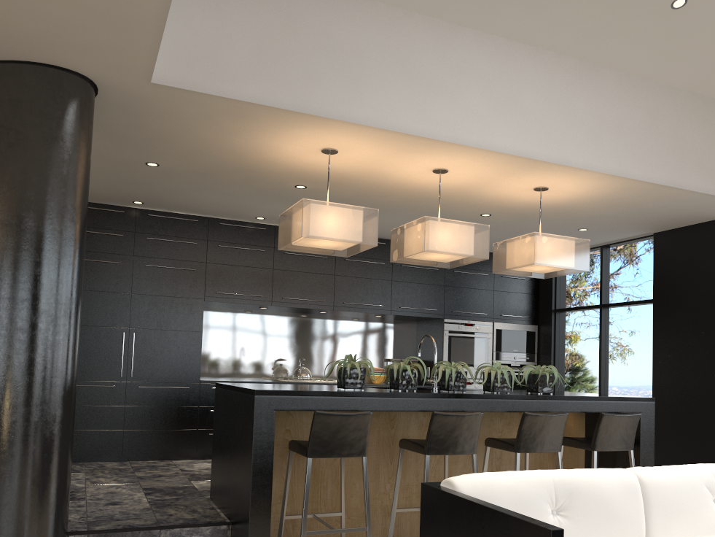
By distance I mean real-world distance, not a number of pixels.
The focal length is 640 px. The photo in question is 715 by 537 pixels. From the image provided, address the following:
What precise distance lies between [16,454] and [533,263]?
12.0ft

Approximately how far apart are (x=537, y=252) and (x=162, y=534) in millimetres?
3281

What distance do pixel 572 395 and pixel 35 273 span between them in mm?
3667

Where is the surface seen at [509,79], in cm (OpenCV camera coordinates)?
(106, -132, 465)

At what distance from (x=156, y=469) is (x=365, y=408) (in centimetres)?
284

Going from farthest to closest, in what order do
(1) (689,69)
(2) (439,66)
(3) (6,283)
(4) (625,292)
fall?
(4) (625,292), (1) (689,69), (2) (439,66), (3) (6,283)

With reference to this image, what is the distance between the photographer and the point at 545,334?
322 inches

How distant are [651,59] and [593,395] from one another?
8.41 ft

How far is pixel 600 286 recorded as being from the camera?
7.47m

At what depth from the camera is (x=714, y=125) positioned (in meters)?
5.45

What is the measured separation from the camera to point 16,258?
331 cm

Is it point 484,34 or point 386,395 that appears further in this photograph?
point 484,34

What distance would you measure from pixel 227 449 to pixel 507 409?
190cm

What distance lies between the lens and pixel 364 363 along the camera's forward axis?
14.1 feet

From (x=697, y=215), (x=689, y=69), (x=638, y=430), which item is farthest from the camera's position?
(x=697, y=215)

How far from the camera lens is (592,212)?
239 inches

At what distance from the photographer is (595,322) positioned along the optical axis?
755 centimetres

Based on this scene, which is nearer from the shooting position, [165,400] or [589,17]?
[589,17]

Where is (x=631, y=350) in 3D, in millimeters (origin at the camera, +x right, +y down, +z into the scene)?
(3010, 899, 6995)

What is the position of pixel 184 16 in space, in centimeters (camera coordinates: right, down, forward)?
(-98, -141, 377)

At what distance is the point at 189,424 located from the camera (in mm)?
6432

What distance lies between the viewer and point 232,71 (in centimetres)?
385
